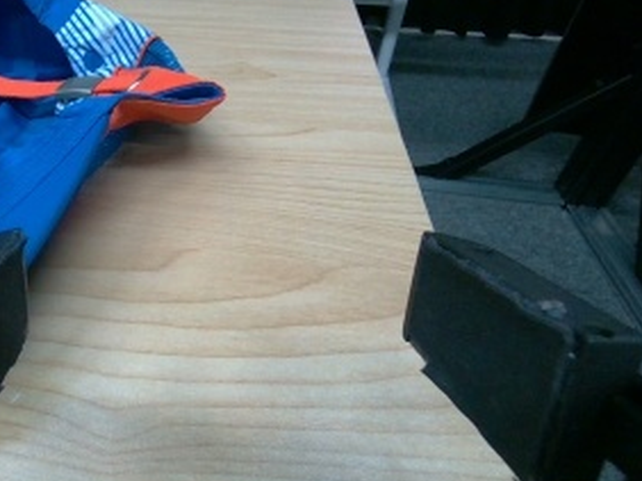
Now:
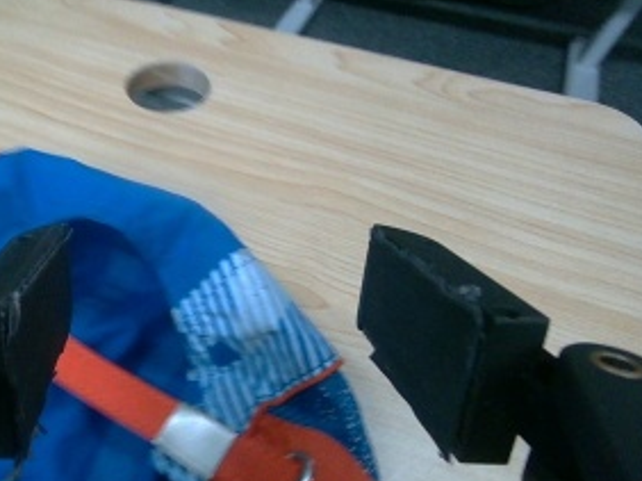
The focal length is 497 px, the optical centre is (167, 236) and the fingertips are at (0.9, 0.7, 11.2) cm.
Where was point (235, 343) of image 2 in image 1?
[96, 43]
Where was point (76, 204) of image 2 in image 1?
out of view
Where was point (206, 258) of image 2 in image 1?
[71, 5]
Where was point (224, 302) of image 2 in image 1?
[86, 21]
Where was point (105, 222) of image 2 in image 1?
out of view
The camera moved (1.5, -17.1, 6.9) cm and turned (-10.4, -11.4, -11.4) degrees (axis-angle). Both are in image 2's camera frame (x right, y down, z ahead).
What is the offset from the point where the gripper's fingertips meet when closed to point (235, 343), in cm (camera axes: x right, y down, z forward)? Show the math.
Match in image 1: (96, 43)
Lens distortion: small
With the camera's turn undone = (96, 43) rotated by (10.4, 11.4, 11.4) degrees = (246, -71)
Disparity in y = -71 - 343 = -414 px
Pixels from centre = -71 - 236 = -307 px
Depth = (focal length * move down - pixels from centre * move ahead) / disparity = (497 * (-17.1) - (-307) * 6.9) / (-414) = (-8498.7 - (-2118.3)) / (-414) = -6380.4 / (-414) = 15.4 cm
Right of the camera = (x - centre x) * depth / focal length = (235 - 167) * 15.4 / 497 = 2.1 cm
Down from the camera = (y - centre y) * depth / focal length = (343 - 236) * 15.4 / 497 = 3.3 cm
Offset = (right, down, depth) - fingertips = (2.1, 3.3, 15.4) - (0.9, 0.7, 11.2) = (1.2, 2.6, 4.2) cm
Between the fingers? no
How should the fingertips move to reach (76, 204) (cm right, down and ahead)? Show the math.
Match in image 1: out of view, so can't triangulate
Depth ≈ 16.3 cm
Right of the camera = (x - centre x) * depth / focal length = (76 - 167) * 16.3 / 497 = -3.0 cm
Down from the camera = (y - centre y) * depth / focal length = (204 - 236) * 16.3 / 497 = -1.0 cm
Offset = (right, down, depth) - fingertips = (-3.0, -1.0, 16.3) - (0.9, 0.7, 11.2) = (-3.9, -1.7, 5.1) cm
Between the fingers? no
